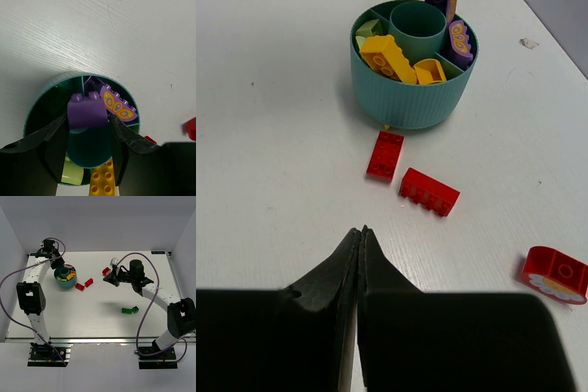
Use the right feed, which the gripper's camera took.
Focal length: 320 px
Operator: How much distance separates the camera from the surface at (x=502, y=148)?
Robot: 43.1 centimetres.
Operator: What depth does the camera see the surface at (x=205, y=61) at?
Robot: 45.7 centimetres.
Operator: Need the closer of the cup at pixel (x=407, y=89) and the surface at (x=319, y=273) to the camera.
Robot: The surface at (x=319, y=273).
